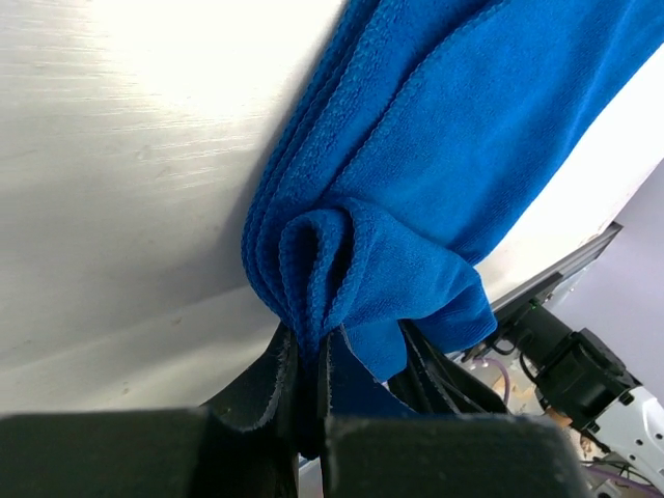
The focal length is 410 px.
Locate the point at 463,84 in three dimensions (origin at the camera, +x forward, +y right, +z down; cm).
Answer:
(14.2, 4.4, -5.9)

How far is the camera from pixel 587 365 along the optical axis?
0.441m

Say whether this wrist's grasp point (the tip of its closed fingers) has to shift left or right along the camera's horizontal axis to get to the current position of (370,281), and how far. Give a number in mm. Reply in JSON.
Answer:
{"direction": "right", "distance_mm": 20}

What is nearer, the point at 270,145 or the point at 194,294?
the point at 270,145

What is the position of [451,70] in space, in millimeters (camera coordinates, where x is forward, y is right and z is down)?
(134, 38, -61)

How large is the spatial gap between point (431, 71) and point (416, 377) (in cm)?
13.1

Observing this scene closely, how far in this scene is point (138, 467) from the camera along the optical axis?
3.0 centimetres

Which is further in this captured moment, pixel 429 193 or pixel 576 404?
pixel 576 404

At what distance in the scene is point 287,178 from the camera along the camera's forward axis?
0.399 ft

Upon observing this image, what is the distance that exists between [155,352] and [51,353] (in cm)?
3.4

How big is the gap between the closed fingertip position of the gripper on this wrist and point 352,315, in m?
0.014

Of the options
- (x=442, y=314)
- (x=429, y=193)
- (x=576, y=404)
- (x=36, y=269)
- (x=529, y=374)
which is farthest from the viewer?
(x=529, y=374)

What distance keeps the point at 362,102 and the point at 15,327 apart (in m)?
0.114

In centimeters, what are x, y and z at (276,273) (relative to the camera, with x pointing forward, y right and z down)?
(13.3, -2.0, 0.7)

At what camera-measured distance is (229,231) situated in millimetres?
131

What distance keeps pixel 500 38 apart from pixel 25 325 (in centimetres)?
17.1

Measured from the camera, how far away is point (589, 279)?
2.402 ft

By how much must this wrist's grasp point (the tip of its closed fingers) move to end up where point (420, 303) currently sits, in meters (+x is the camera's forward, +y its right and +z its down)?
(0.026, 0.043, -0.002)

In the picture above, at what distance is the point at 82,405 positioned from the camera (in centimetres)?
13.9

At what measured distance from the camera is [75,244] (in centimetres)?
10.0

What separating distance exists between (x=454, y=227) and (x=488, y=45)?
83mm

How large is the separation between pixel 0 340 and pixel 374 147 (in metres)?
0.119

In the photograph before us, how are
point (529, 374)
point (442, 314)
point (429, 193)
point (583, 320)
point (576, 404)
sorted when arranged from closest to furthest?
point (429, 193), point (442, 314), point (576, 404), point (529, 374), point (583, 320)

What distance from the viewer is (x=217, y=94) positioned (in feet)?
0.324

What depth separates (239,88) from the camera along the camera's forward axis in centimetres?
10.1

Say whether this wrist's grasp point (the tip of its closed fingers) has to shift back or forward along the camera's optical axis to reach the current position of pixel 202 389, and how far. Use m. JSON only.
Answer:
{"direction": "forward", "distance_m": 0.034}
